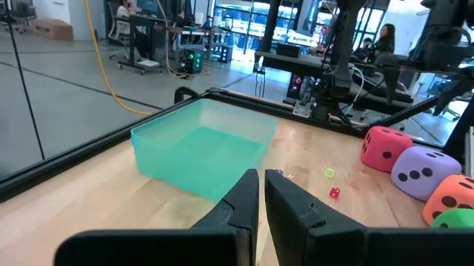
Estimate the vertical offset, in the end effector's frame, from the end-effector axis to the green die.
down 5.2 inches
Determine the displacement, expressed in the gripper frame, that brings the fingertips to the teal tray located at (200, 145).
left 3.6 inches, then down 5.2 inches, then forward 14.2 inches
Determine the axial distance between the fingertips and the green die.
approximately 5.3 inches
